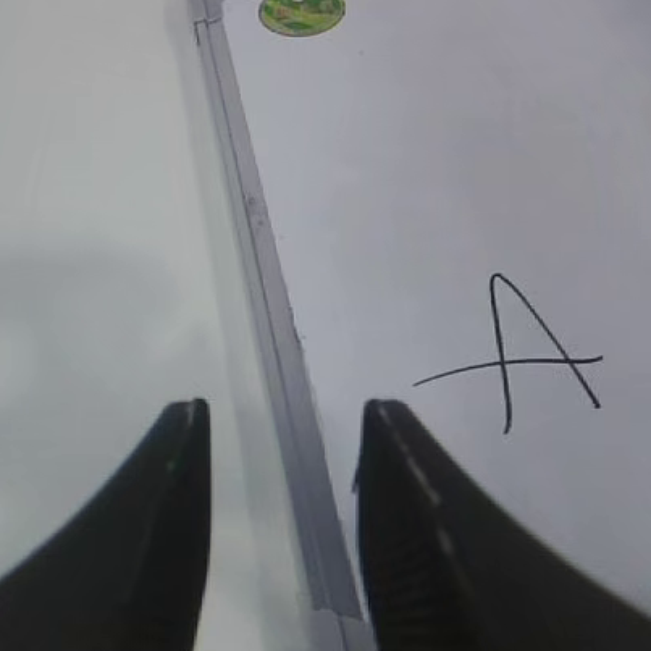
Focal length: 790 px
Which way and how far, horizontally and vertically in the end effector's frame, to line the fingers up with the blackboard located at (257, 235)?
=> Left: 0.9 cm, down: 6.0 cm
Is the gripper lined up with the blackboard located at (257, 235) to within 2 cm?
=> No
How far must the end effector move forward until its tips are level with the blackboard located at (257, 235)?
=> 26.1 cm
